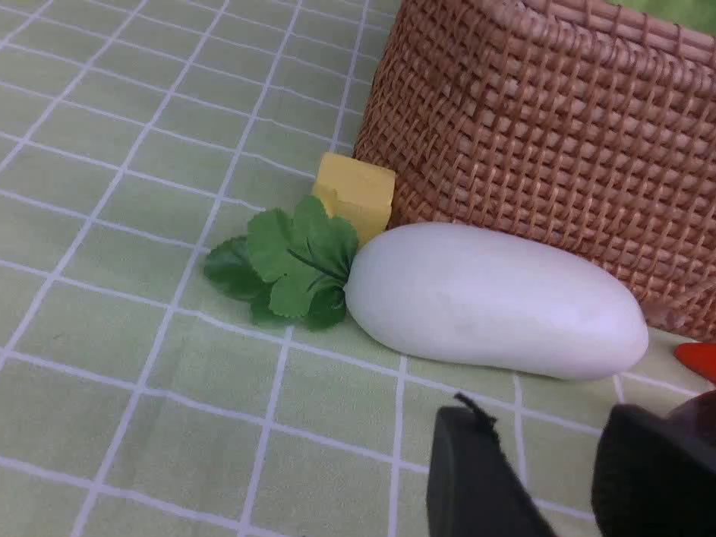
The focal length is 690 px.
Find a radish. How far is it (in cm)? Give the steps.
Position in the image: (491, 300)
Edges: (349, 275), (646, 325)
Size in pixels = sqrt((646 - 349)^2 + (325 - 275)^2) = 301 px
Actual size ≈ 11.4 cm
Distance = focal length * actual size / size in pixels = 690 * 11.4 / 301 = 26.1 cm
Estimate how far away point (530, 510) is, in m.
0.082
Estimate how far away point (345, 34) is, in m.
0.473
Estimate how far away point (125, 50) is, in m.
0.395
